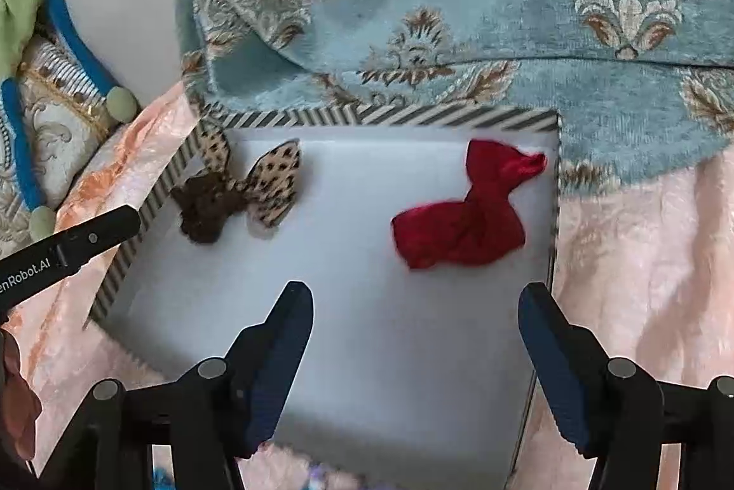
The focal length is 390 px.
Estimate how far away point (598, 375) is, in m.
0.07
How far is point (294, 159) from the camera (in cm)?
27.5
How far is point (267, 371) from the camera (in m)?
0.08
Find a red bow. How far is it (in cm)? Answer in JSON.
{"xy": [475, 231], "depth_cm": 21.5}
